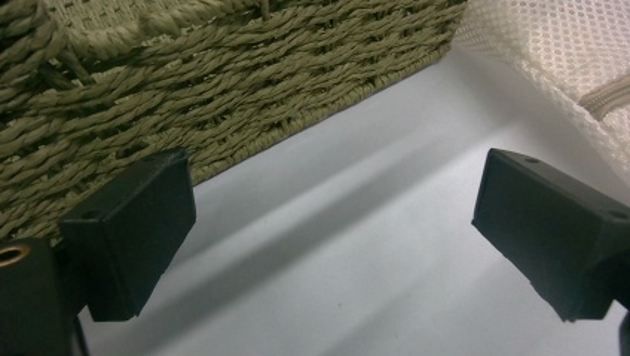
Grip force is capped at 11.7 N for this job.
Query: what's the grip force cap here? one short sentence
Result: The grip force cap is 11.7 N.
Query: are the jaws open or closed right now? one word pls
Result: Open
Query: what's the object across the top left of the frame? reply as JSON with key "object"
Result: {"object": "woven basket"}
Query: Which one's nearer, the spot at pixel 489,218 or the spot at pixel 300,123?
Result: The spot at pixel 489,218
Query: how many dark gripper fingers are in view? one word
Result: Two
